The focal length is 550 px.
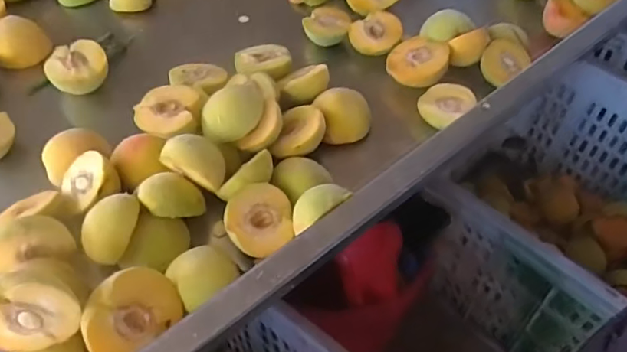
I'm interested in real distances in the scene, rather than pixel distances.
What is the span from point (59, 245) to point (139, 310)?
0.100 metres

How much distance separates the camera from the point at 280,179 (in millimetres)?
491

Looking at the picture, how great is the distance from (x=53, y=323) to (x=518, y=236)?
475 millimetres

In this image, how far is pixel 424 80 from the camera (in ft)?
1.876

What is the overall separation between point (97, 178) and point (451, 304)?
55.0 cm

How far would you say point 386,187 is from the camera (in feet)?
1.482

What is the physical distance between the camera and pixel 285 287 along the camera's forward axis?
0.404 metres

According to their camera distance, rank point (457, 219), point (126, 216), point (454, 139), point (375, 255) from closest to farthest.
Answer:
point (126, 216)
point (454, 139)
point (375, 255)
point (457, 219)

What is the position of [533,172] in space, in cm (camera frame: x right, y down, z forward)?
(37.7, -0.6, 94.6)

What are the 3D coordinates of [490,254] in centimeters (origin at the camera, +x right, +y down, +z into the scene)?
(22.2, 9.9, 69.6)

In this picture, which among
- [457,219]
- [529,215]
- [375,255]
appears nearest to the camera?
[375,255]

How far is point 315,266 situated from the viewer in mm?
412

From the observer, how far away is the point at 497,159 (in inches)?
38.84

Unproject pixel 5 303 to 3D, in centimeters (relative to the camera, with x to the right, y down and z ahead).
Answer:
(-20.0, 8.3, 35.9)

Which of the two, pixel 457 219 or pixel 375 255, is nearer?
pixel 375 255

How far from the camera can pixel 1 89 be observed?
2.050ft

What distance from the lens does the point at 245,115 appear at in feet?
1.646

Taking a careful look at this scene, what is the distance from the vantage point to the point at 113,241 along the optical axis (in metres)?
0.431

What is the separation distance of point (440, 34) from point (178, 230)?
0.347 m

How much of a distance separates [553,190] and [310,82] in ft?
1.853

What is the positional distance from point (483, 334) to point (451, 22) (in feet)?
1.473

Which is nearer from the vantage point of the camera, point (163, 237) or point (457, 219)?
point (163, 237)

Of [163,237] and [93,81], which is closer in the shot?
[163,237]
